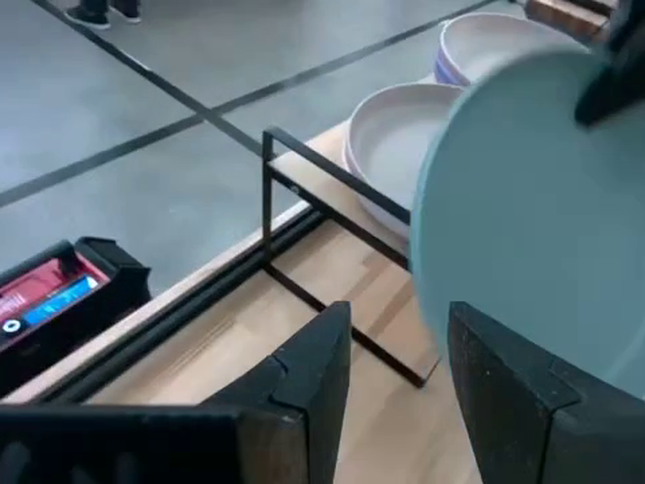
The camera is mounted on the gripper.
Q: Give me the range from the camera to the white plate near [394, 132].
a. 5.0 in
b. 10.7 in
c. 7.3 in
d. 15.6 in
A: d
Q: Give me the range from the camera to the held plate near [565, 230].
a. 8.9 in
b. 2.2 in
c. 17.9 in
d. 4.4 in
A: a
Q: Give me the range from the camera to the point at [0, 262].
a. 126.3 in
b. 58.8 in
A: b
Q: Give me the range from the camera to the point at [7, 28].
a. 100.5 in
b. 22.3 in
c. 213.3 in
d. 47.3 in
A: a
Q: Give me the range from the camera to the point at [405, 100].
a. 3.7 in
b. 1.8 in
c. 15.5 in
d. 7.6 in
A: c
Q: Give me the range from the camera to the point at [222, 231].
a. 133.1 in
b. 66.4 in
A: b
